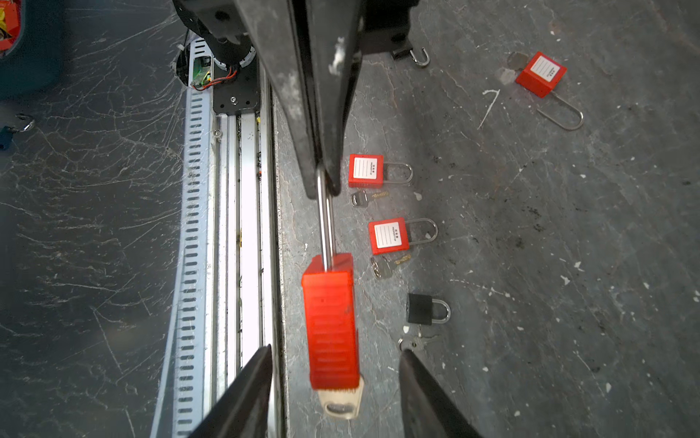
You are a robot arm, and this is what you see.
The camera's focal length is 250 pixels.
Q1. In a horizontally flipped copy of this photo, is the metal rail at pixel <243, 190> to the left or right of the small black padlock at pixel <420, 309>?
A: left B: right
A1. B

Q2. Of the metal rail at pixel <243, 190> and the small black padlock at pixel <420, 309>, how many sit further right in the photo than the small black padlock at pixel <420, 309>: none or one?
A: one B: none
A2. B

